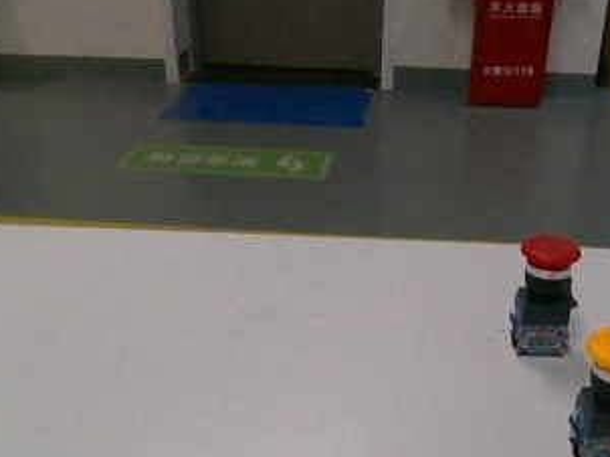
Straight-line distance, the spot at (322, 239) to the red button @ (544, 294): 22.8cm.
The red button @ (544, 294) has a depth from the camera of 50.4cm.
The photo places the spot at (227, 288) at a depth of 61.0cm.
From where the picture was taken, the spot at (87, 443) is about 44.9cm away.
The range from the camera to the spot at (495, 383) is 49.5cm.
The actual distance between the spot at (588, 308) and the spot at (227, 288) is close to 26.8cm.
